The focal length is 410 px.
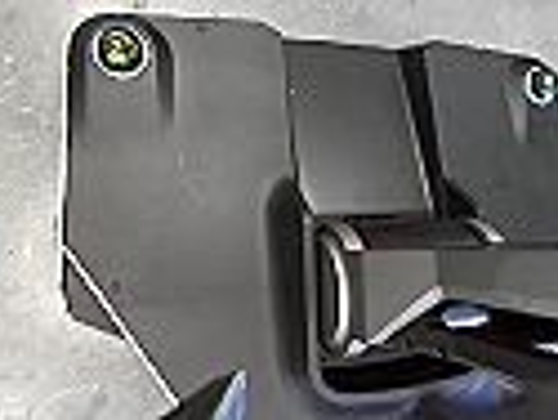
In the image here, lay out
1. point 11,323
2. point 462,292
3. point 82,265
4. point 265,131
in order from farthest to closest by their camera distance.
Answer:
point 11,323 > point 265,131 > point 82,265 > point 462,292

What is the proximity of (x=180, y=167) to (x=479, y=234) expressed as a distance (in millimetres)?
306

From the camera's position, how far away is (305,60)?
52.7 cm

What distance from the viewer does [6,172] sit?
662 mm

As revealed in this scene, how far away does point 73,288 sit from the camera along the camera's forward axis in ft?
1.306

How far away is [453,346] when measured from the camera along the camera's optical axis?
0.290 meters

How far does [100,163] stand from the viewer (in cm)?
39.9

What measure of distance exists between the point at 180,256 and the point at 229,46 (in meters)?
0.236

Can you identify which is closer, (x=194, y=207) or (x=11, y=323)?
(x=194, y=207)

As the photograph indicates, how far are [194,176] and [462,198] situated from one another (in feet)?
1.060

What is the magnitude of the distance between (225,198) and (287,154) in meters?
0.085

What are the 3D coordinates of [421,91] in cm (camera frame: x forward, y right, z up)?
(52.6, 18.9, 15.7)

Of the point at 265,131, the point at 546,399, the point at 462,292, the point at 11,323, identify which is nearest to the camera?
the point at 546,399

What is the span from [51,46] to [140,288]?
0.513 meters

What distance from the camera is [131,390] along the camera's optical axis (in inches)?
27.32

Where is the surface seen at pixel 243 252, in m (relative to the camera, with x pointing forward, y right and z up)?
(0.408, -0.035, -0.042)

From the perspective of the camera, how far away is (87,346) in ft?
2.244

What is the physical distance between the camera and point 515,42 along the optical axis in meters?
0.934

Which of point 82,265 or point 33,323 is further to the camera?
point 33,323

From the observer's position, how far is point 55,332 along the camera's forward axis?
67.5 centimetres

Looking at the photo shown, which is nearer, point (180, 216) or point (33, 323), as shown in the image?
point (180, 216)

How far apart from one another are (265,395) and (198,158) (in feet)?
0.792

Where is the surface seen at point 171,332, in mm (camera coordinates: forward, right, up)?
(383, -99, -115)
